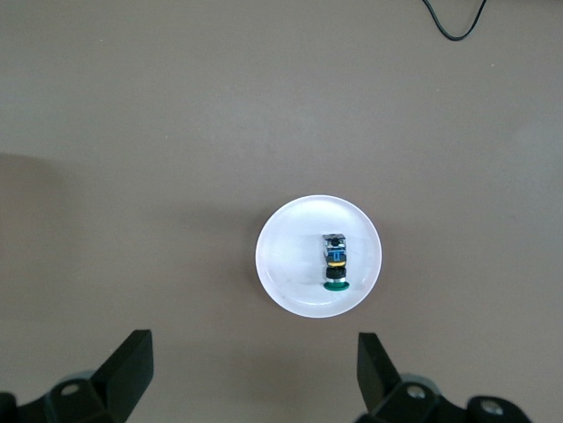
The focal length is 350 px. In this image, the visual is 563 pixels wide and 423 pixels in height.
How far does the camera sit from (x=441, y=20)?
0.49 metres

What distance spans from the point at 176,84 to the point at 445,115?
0.39 meters

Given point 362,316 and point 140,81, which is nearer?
point 140,81

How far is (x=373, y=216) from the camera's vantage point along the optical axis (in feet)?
1.73

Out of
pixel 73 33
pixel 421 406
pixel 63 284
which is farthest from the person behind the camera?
pixel 63 284

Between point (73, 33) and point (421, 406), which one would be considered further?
point (73, 33)

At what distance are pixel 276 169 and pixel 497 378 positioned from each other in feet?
1.60

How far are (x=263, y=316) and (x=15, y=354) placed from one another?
15.88 inches

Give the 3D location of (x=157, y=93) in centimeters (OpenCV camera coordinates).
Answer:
(-17.9, -17.1, 50.4)

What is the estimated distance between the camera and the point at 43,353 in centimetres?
55.7

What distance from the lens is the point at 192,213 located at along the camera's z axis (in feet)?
1.73

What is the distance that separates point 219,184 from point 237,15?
239 mm

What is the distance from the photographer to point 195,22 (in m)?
0.49

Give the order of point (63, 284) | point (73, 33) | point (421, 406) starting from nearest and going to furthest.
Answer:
point (421, 406) → point (73, 33) → point (63, 284)

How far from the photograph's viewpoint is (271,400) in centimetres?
56.6

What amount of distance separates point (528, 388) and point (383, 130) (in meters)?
0.48

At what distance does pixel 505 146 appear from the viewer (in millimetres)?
512

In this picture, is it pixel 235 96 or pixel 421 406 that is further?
pixel 235 96

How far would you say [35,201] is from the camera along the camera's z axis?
52.5 centimetres

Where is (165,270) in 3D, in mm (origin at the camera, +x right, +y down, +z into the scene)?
(-179, 91, 539)

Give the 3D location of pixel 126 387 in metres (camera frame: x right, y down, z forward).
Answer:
(-0.056, 0.063, 0.124)

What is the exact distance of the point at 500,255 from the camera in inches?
21.00

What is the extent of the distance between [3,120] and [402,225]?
610 millimetres
